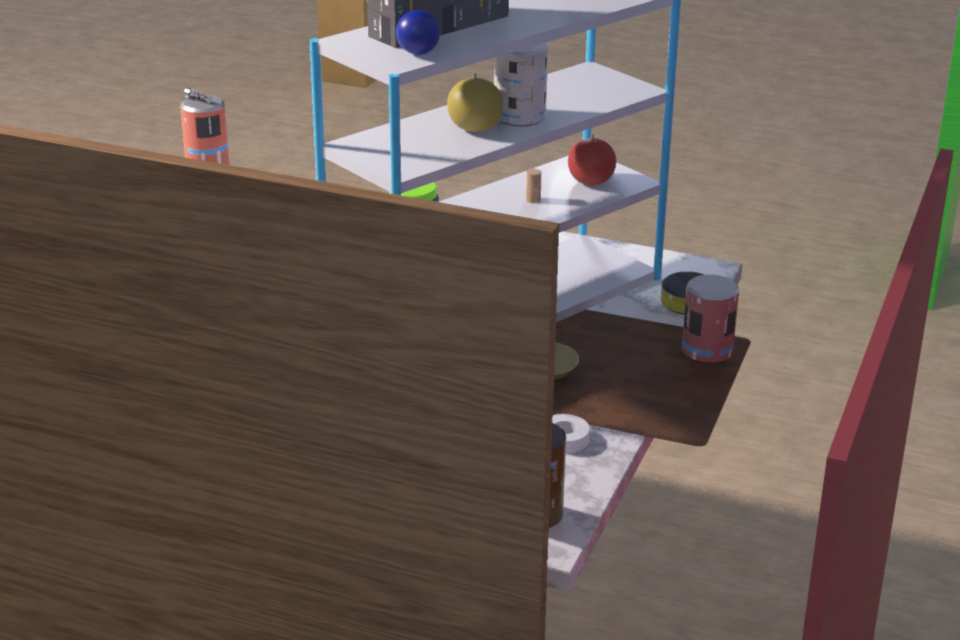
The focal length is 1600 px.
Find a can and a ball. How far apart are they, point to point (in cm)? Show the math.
Can: pixel (523, 85), depth ≈ 221.0 cm
Ball: pixel (418, 32), depth ≈ 202.7 cm
Gap across the image ≈ 14.4 cm
Depth gap = 221.0 - 202.7 = 18.3 cm
Distance = √(gap across the image² + depth gap²) = √(14.4² + 18.3²) = 23.3 cm
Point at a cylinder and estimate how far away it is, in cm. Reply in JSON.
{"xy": [533, 185], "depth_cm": 236.0}
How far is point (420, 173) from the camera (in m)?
2.102
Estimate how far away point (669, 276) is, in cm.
245.3
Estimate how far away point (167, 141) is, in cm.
480.2
